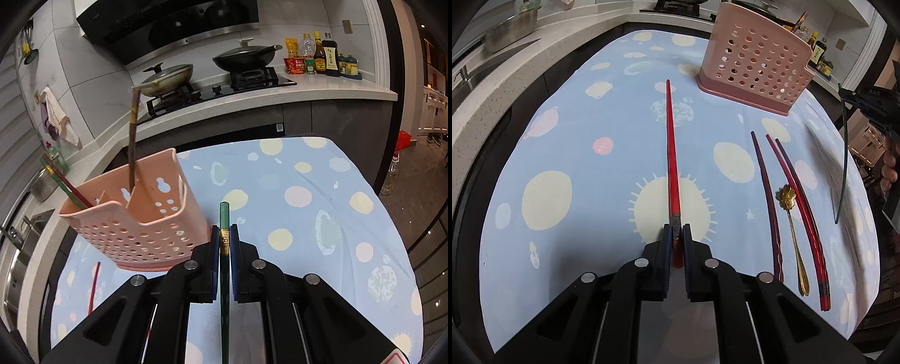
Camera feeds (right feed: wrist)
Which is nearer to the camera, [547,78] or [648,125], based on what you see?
[648,125]

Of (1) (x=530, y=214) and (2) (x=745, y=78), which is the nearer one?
(1) (x=530, y=214)

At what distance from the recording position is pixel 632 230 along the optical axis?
120 millimetres

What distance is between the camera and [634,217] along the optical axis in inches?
4.92

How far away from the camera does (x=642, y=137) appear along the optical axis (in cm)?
16.3

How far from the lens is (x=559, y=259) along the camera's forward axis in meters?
0.096

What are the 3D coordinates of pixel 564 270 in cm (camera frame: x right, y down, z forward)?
(-7.9, 6.2, 9.3)

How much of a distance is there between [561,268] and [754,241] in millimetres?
154

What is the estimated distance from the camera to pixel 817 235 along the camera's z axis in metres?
0.146

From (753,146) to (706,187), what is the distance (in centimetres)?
9.2

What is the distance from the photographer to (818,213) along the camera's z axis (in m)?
0.163

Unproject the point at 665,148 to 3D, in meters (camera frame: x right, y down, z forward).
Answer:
(-0.010, -0.031, 0.162)

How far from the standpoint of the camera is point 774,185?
0.552ft

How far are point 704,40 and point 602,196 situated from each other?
471 mm

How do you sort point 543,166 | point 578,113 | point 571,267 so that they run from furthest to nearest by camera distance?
1. point 578,113
2. point 543,166
3. point 571,267

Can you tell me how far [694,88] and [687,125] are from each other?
92mm

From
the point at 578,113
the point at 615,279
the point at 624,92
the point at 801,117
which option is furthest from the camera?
the point at 801,117

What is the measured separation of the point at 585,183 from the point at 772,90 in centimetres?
28.5

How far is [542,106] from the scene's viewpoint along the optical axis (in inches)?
6.22

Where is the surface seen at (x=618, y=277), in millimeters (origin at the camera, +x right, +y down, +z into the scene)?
(-25, 42, 67)

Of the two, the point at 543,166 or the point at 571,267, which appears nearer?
the point at 571,267

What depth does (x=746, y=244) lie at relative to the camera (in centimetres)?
13.0

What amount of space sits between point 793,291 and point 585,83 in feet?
1.110
